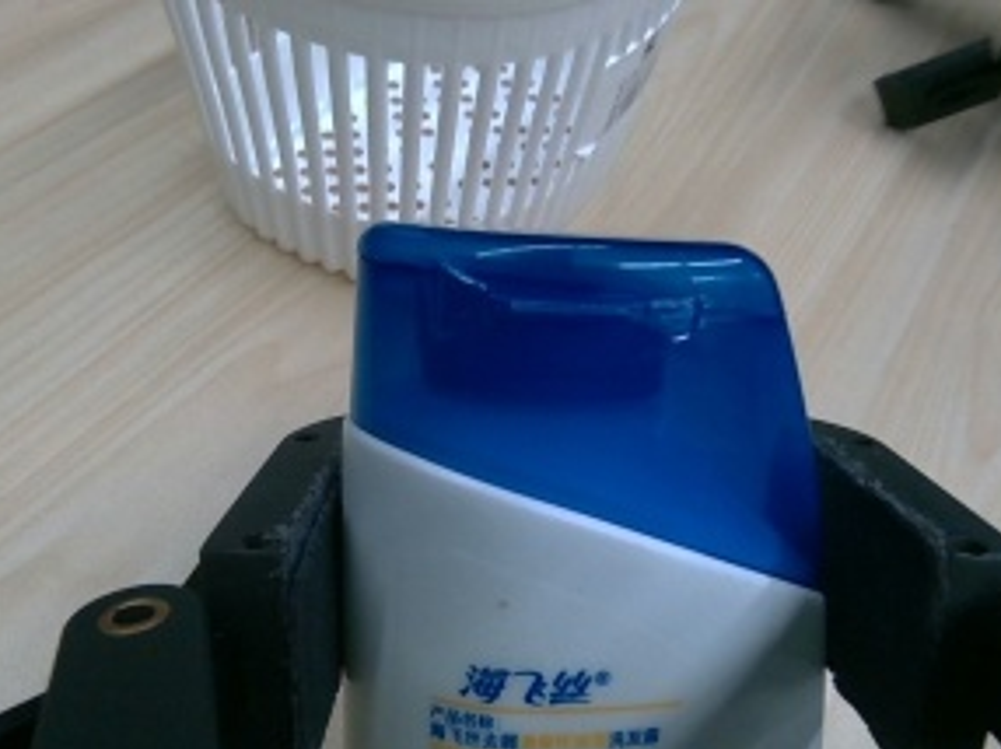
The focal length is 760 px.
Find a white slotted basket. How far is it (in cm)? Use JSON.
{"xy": [432, 113], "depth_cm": 17.9}
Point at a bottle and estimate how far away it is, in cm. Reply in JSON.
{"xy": [582, 600], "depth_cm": 6.9}
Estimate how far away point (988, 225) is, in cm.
29.1
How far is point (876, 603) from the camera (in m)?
0.078
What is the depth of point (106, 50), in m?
0.265
